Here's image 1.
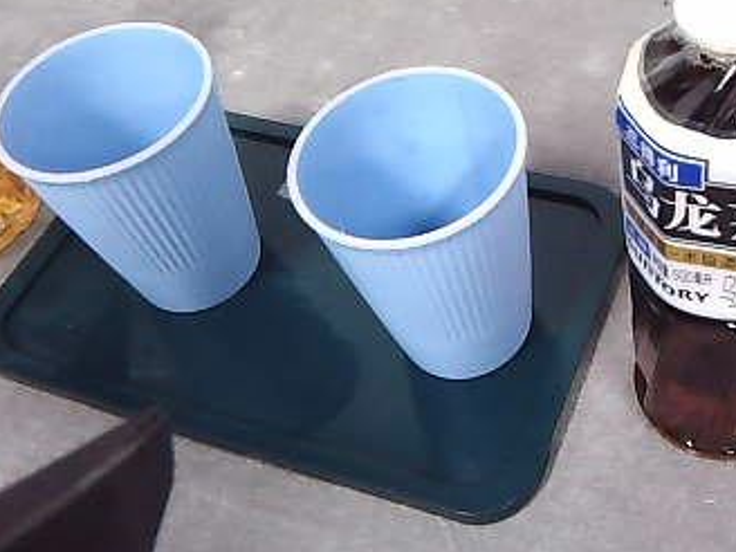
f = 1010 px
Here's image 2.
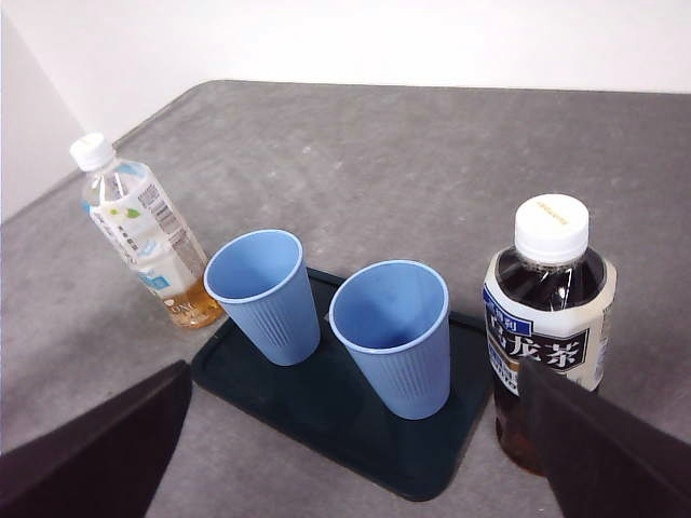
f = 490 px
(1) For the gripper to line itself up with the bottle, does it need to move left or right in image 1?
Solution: right
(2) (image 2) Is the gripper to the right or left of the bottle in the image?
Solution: right
